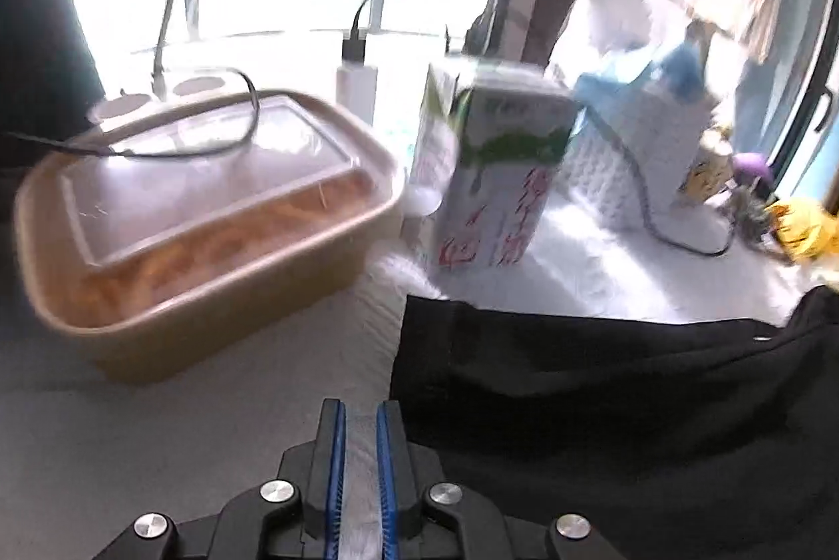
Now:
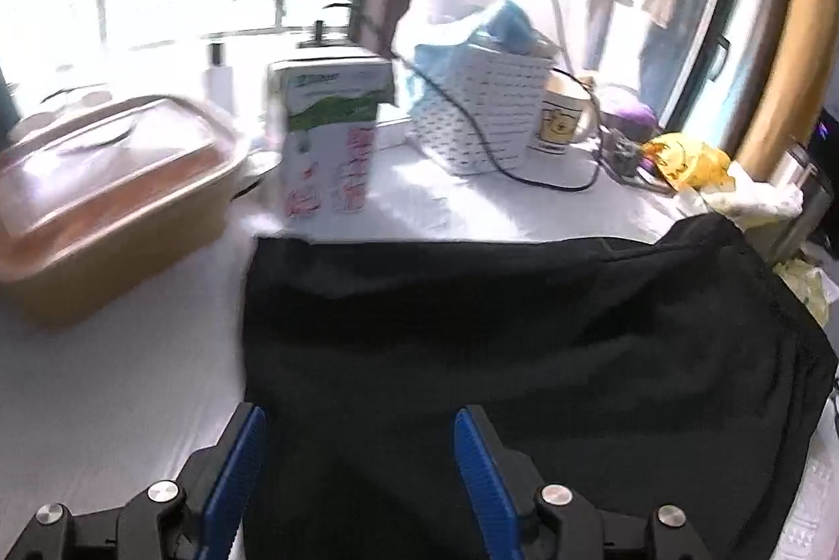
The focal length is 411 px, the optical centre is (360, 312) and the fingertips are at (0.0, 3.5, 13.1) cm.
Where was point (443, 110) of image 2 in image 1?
[601, 152]
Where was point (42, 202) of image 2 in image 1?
[121, 224]
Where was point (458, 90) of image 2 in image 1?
[624, 133]
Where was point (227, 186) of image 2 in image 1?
[381, 229]
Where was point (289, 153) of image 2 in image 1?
[458, 193]
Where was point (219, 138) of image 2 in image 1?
[366, 161]
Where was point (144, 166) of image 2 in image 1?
[267, 188]
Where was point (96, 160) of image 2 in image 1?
[201, 173]
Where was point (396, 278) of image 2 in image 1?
[575, 370]
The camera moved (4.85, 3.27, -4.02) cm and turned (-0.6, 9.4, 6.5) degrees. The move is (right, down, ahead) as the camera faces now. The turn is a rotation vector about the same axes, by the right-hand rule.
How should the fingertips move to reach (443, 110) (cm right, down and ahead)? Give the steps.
Same point in image 1: (601, 152)
Lens distortion: too large to triangulate
Depth ≈ 29.7 cm
Right of the camera ≈ 6.7 cm
Down from the camera ≈ -16.2 cm
Offset = (right, down, depth) - fingertips = (6.7, -16.2, 29.7) - (0.0, 3.5, 13.1) = (6.7, -19.7, 16.6) cm
Is that point where the fingertips would close? no
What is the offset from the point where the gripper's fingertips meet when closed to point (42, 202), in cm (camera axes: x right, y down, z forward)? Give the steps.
Same point in image 1: (121, 224)
Lens distortion: too large to triangulate
Depth ≈ 15.3 cm
Right of the camera ≈ -15.8 cm
Down from the camera ≈ -5.5 cm
Offset = (right, down, depth) - fingertips = (-15.8, -5.5, 15.3) - (0.0, 3.5, 13.1) = (-15.8, -9.0, 2.2) cm
Is that point where the fingertips would close? no
